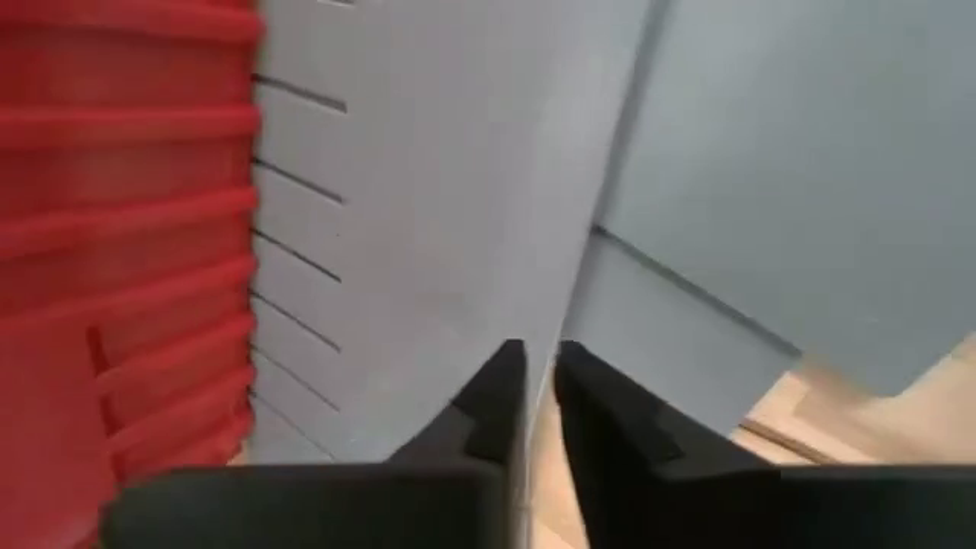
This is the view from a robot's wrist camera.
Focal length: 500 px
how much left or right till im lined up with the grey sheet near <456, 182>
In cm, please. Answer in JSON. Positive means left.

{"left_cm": 2.2}

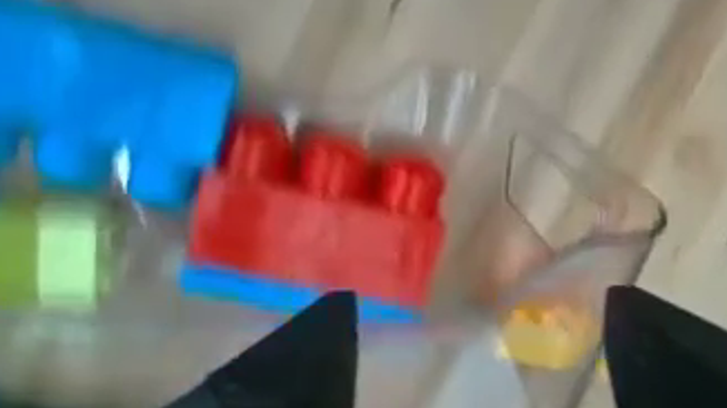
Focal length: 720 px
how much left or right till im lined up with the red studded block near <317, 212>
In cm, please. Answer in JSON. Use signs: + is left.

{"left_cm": 5.0}

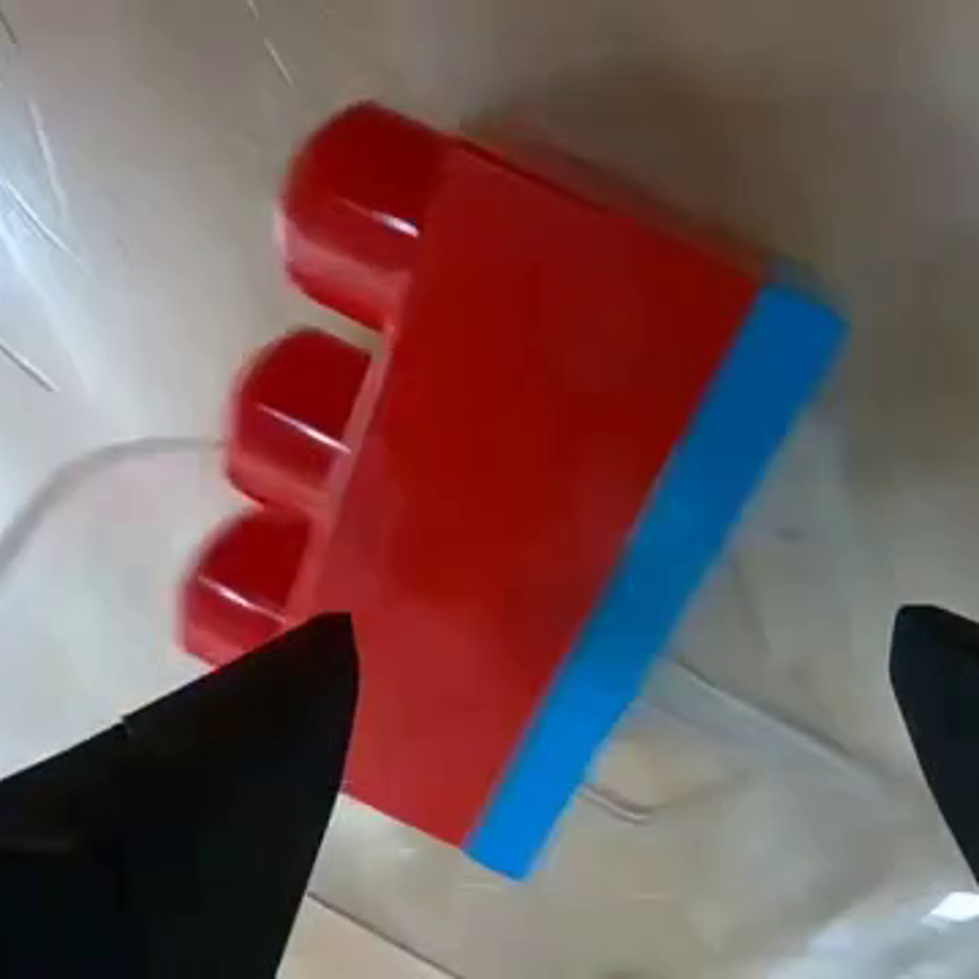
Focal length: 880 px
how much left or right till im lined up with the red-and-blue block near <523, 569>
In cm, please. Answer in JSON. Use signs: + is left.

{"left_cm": 1.4}

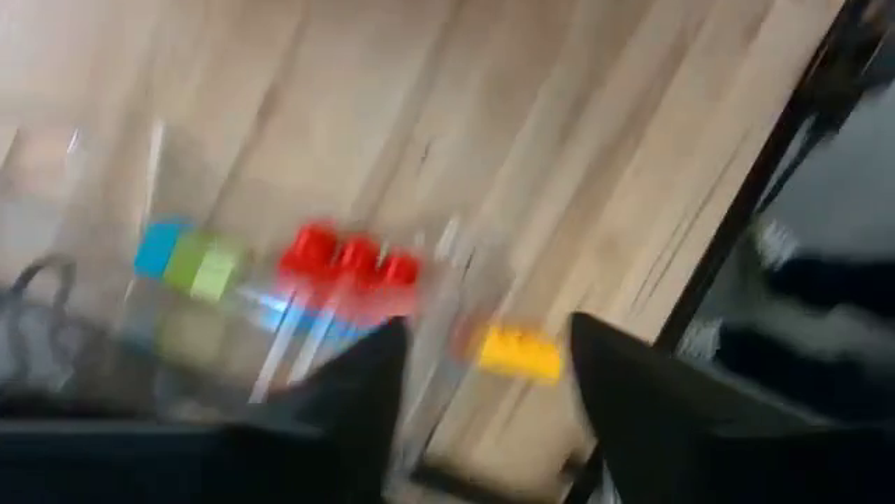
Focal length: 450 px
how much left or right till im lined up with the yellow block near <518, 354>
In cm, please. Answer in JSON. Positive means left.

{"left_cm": -4.0}

